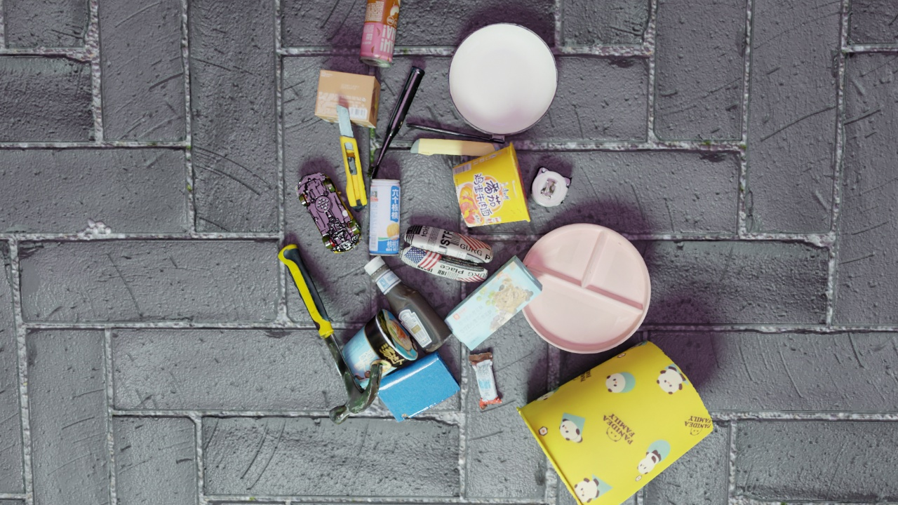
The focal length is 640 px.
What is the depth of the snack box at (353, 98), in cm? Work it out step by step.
Opposite edges: (317, 94), (378, 102)
True size ≈ 10.8 cm
Size in pixels = √((378 − 317)² + (102 − 94)²) = 62 px
Depth = focal length × true size ÷ size in pixels = 640 × 10.8 ÷ 62 = 111.5 cm
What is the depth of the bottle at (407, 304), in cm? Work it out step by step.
Opposite edges: (370, 260), (441, 345)
True size ≈ 19.9 cm
Size in pixels = √((441 − 370)² + (345 − 260)²) = 111 px
Depth = focal length × true size ÷ size in pixels = 640 × 19.9 ÷ 111 = 114.7 cm
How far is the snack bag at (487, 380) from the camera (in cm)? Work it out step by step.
Opposite edges: (479, 353), (490, 405)
True size ≈ 9.8 cm
Size in pixels = √((490 − 479)² + (405 − 353)²) = 53 px
Depth = focal length × true size ÷ size in pixels = 640 × 9.8 ÷ 53 = 118.3 cm
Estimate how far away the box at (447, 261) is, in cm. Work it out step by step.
Opposite edges: (400, 251), (487, 275)
True size ≈ 16.3 cm
Size in pixels = √((487 − 400)² + (275 − 251)²) = 90 px
Depth = focal length × true size ÷ size in pixels = 640 × 16.3 ÷ 90 = 115.9 cm
